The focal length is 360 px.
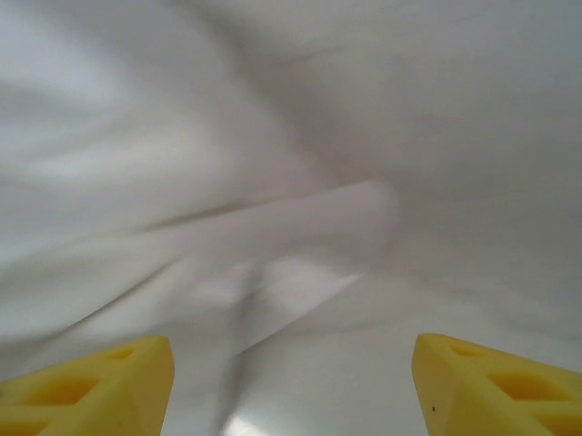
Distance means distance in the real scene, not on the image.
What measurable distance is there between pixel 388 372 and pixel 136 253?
145 millimetres

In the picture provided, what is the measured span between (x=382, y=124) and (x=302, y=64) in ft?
0.175

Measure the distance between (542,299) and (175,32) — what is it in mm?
233

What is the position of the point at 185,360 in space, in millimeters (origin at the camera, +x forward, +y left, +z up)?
(188, 53, -75)

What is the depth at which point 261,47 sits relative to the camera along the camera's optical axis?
0.193 meters

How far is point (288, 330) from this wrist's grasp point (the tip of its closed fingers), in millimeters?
88

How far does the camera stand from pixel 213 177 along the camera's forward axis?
0.632ft

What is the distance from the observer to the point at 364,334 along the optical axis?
17.1cm

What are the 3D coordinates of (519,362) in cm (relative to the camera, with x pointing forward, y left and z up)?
(7.2, -4.7, -2.9)

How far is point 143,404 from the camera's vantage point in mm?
77

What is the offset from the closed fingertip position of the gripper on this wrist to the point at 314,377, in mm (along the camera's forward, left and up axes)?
(82, -12, -42)

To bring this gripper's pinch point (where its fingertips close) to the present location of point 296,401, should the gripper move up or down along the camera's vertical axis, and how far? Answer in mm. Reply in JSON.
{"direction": "down", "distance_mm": 55}

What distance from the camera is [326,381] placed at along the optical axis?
173 mm

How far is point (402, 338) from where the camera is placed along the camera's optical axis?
167 millimetres

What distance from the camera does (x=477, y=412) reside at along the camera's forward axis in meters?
0.063

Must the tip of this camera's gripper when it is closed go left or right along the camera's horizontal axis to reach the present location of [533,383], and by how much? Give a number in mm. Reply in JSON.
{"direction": "right", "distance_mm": 47}

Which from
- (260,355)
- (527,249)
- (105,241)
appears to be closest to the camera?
(527,249)

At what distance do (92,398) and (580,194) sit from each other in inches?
7.65

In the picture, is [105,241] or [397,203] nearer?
[397,203]

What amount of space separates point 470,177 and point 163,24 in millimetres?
188

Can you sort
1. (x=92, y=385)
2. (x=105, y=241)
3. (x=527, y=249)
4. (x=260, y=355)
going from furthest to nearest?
(x=105, y=241), (x=260, y=355), (x=527, y=249), (x=92, y=385)

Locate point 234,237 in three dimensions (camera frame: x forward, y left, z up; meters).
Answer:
(0.188, 0.028, -0.010)

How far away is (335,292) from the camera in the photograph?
175 mm

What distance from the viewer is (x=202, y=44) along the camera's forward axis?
0.200m

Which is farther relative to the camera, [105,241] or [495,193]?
[105,241]

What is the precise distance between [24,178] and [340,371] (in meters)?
0.215

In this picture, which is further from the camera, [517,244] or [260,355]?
[260,355]
